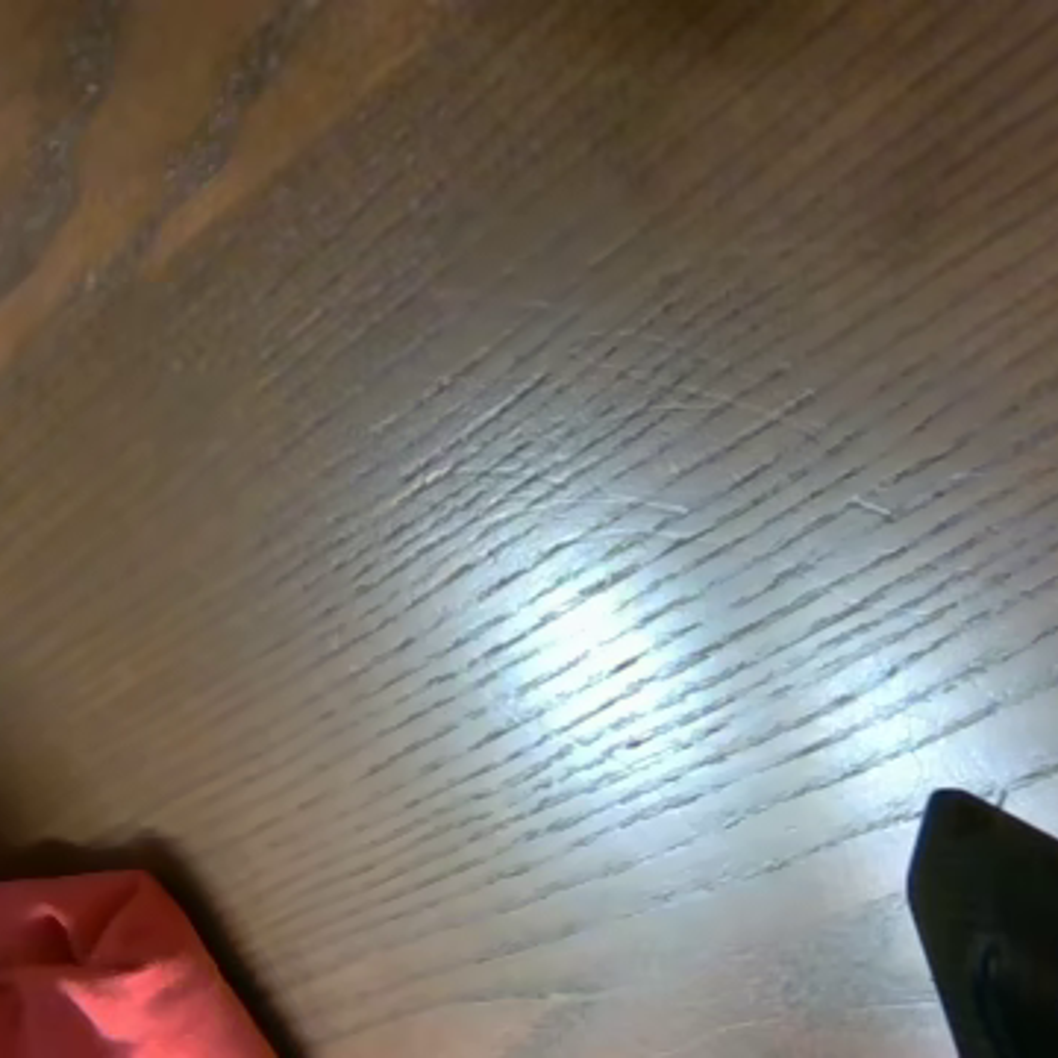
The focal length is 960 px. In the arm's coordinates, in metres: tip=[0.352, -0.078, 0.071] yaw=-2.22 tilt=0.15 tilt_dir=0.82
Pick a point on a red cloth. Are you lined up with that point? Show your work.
Red cloth: at (95, 980)
Spot straight below the gripper: (508, 538)
Gap right in the image ≈ -0.091 m
Gap up in the image ≈ -0.113 m
Image right, in the arm's axes = (cos(yaw), sin(yaw)) = (cos(-2.22), sin(-2.22)) = (-0.605, -0.797)
Image up, in the arm's axes = (-sin(yaw), cos(yaw)) = (0.797, -0.605)
Move = gap right × image right + gap up × image up = -0.091 × (-0.605, -0.797) + (-0.113) × (0.797, -0.605) = (-0.035, 0.141) m
New position = tip + move = (0.352, -0.078) + (-0.035, 0.141) = (0.317, 0.063) m
Distance to move = √((-0.035)² + 0.141²) = 0.145 m
Lined up (within 0.02 m)? 0.145 ≥ 0.02, so no
